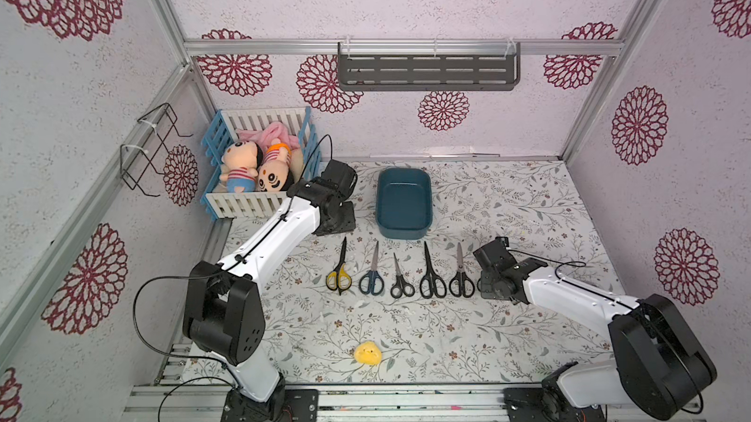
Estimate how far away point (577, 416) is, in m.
0.69
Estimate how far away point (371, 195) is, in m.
1.13
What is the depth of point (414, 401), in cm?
77.3
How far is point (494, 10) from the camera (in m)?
0.92
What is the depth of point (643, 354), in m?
0.43
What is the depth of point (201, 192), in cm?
103.7
